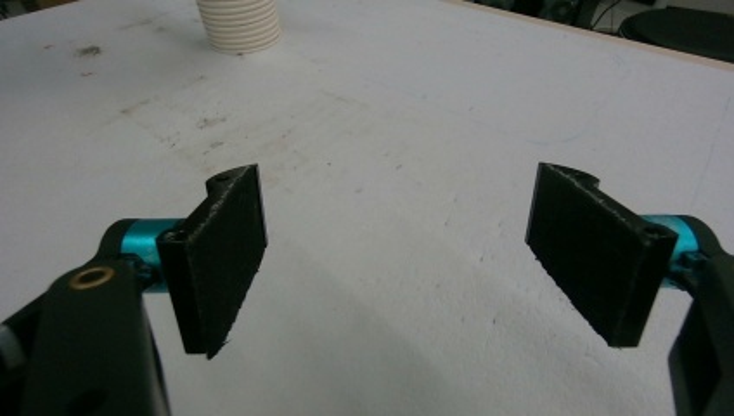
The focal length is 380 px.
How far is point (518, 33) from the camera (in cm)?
37.6
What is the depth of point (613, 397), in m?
0.141
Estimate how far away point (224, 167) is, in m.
0.242
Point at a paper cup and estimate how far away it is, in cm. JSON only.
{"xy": [241, 21], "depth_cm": 34.6}
